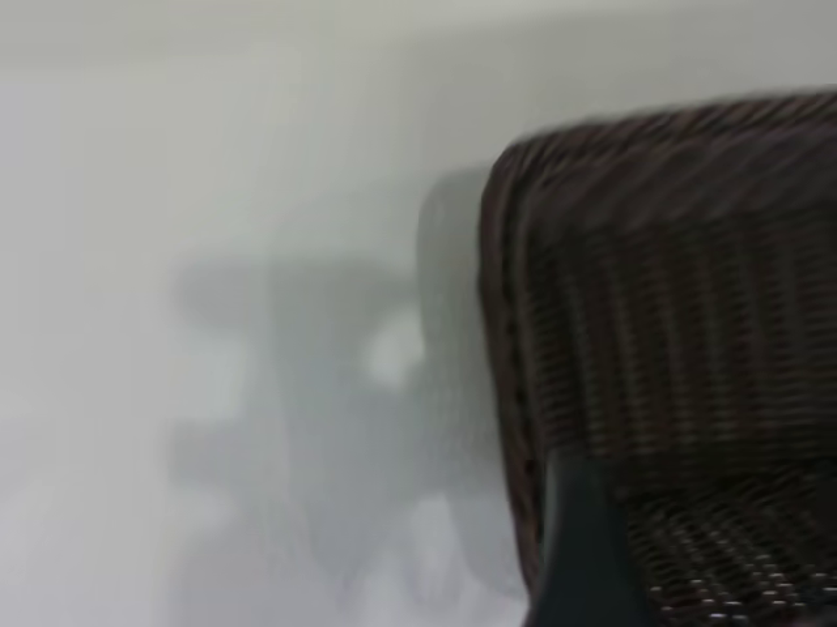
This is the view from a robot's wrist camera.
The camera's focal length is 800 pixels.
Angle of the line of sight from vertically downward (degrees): 8
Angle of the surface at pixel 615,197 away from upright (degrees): 13
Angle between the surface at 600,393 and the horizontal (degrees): 1
